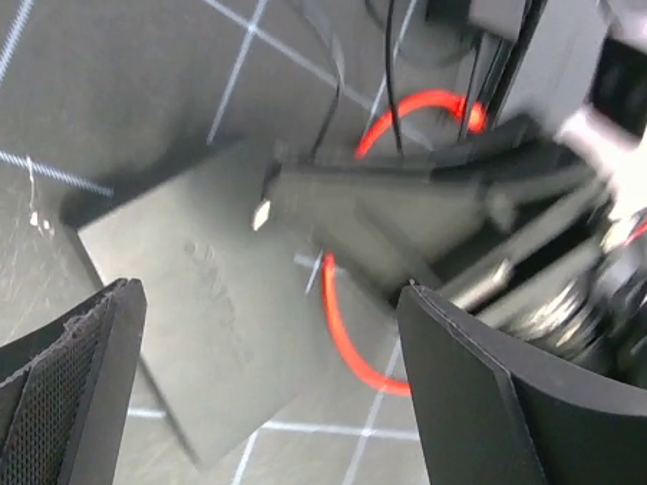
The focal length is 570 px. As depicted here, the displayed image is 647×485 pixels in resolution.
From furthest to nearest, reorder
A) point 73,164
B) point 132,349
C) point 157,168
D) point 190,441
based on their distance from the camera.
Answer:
point 190,441
point 157,168
point 73,164
point 132,349

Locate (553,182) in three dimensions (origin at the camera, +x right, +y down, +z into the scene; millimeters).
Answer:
(83, -22, 210)

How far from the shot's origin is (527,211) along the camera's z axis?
219mm

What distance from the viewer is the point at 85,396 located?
0.103 m

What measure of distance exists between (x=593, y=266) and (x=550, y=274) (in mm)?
38

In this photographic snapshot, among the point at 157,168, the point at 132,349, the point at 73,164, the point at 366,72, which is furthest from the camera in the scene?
the point at 366,72

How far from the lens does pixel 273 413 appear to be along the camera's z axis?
1.093 feet

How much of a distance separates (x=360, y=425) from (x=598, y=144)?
28.2 centimetres

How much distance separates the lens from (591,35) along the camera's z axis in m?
0.472

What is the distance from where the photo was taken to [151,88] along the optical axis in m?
0.266

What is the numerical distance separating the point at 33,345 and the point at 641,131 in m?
0.223

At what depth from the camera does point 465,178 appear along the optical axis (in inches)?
8.50

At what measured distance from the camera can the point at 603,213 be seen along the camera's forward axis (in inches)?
8.41

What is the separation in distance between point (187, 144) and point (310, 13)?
0.349ft

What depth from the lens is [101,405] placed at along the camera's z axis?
11.2 centimetres

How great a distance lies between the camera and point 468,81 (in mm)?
421

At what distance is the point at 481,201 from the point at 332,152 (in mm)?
149

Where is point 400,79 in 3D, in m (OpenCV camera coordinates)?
(0.051, -0.108, 0.376)

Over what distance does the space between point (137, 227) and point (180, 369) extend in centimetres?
8.0

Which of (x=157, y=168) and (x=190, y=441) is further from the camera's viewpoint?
(x=190, y=441)

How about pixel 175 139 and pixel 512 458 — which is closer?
pixel 512 458

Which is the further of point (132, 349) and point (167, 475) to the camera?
point (167, 475)

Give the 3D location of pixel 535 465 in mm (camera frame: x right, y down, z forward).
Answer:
(28, 29, 76)
